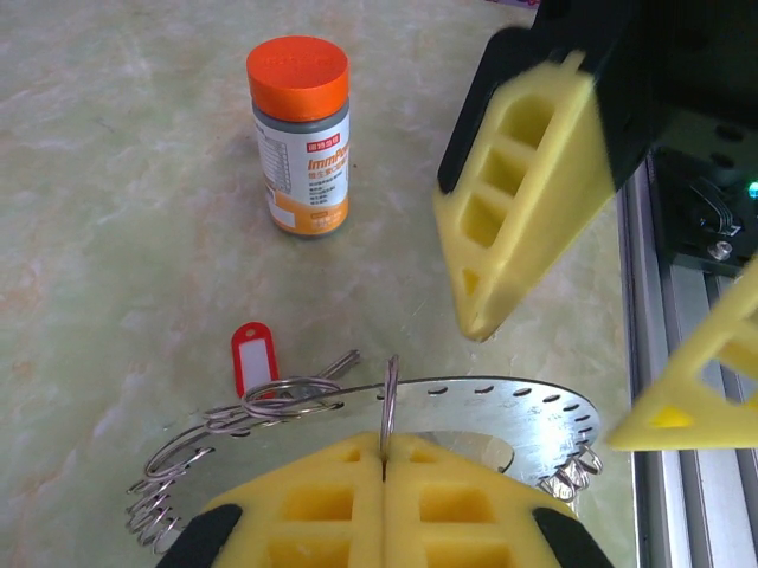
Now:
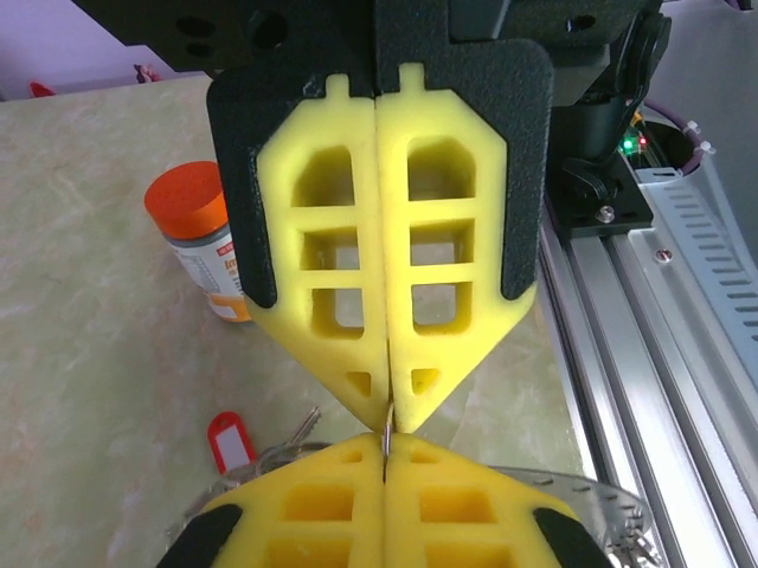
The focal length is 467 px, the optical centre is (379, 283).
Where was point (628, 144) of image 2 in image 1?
[754, 187]
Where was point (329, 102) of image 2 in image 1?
moved
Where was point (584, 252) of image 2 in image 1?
[683, 282]
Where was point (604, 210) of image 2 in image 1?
[721, 245]
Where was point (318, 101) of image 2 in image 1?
moved
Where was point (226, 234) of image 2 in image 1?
[327, 129]
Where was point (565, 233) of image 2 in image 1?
[668, 256]
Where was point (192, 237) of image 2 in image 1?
[286, 119]
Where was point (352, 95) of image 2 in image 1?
moved
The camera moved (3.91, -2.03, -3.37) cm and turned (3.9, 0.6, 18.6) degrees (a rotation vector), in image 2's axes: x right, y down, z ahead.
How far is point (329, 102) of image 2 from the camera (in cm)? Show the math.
Same point in image 1: it moved, so can't triangulate
Estimated depth ≈ 7.1 cm
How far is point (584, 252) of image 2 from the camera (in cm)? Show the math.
Same point in image 1: (683, 282)
Lens distortion: small
Corrected for the turn = (683, 282) rotated by (-3.9, -0.6, -18.6) degrees = (664, 218)
Disparity in x = 664 - 584 = 80 px
Pixels from centre = 664 - 379 = 285 px
Depth = (focal length * move right - pixels from centre * move ahead) / disparity = (467 * 3.91 - 285 * (-3.37)) / 80 = (1825.97 - (-960.45)) / 80 = 2786.42 / 80 = 34.8 cm
